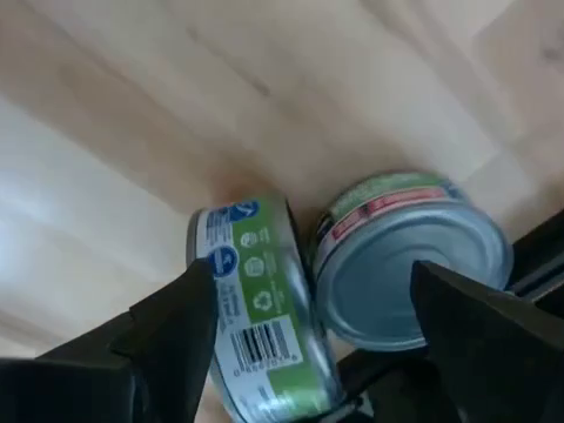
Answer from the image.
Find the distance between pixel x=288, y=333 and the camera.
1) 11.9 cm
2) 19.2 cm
1
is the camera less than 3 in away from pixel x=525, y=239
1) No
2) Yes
1
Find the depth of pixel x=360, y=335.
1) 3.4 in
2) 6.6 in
2
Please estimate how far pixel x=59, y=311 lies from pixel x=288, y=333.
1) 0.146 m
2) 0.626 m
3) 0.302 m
1
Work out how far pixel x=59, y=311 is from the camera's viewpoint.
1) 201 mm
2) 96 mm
1
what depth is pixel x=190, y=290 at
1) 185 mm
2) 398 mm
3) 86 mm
3
